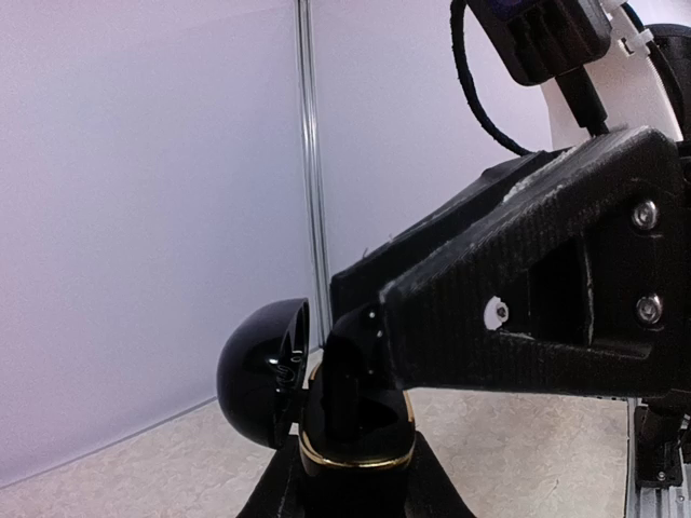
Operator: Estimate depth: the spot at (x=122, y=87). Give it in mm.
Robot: About 542 mm.
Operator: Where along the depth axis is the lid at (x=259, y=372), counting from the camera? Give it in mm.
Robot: About 81 mm.
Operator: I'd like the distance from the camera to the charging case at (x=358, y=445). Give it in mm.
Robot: About 65 mm.
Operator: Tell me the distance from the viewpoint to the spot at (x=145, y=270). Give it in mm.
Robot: About 611 mm.
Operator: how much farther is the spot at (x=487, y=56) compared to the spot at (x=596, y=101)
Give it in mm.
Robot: About 554 mm.
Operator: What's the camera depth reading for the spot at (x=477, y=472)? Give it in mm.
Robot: About 435 mm.
